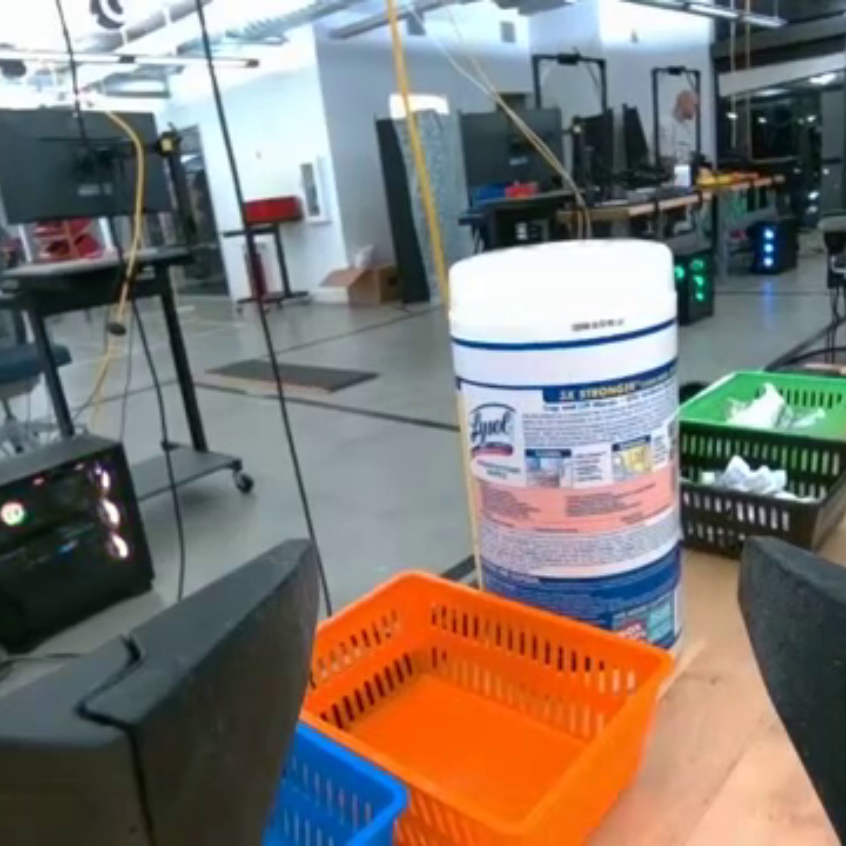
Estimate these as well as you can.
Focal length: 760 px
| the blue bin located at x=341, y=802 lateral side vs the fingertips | left |
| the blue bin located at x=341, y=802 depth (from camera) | 272 mm |
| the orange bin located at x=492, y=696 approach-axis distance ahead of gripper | 212 mm |
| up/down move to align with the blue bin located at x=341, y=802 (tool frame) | 163 mm down |
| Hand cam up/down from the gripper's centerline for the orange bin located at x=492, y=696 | down |
